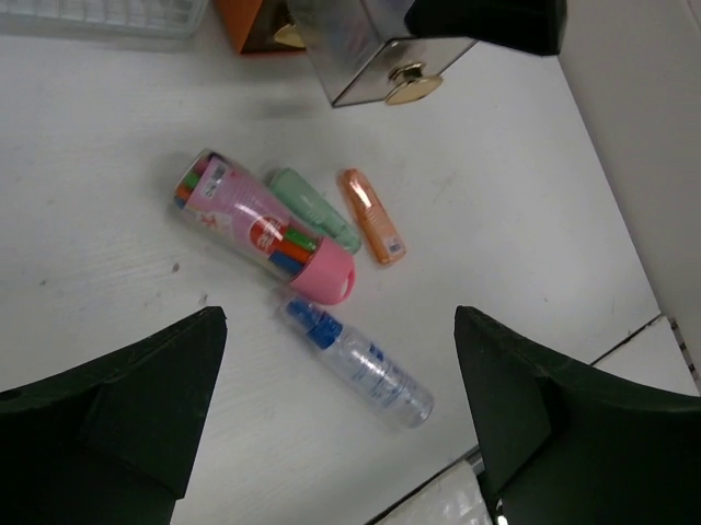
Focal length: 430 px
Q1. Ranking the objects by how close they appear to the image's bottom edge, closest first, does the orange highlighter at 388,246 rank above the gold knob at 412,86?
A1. yes

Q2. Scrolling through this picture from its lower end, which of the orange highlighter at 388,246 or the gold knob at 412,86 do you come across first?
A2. the orange highlighter

